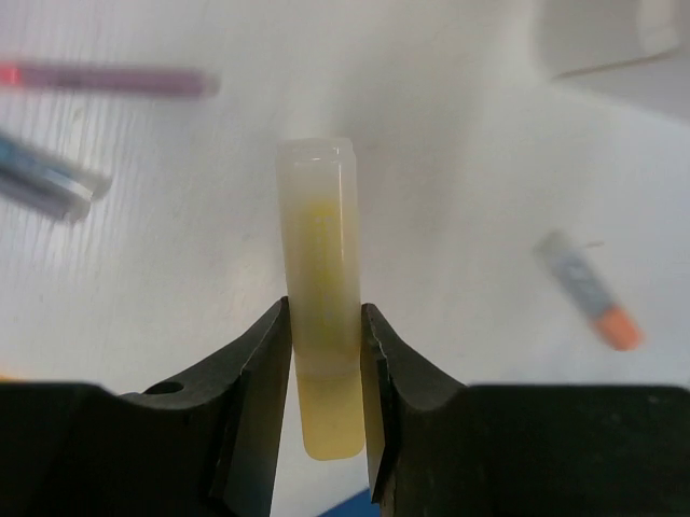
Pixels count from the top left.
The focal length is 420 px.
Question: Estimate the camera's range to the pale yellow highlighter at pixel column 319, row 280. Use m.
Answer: 0.126m.

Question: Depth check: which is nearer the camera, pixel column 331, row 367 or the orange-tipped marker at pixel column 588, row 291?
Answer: Pixel column 331, row 367.

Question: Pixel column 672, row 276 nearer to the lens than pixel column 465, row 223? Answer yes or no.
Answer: No.

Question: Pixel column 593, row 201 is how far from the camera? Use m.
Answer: 0.292m.

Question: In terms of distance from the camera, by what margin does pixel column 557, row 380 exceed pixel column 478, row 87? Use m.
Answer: 0.083m.

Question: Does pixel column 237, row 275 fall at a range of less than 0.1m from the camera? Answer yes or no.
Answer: No.

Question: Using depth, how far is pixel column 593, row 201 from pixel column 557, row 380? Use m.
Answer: 0.142m.

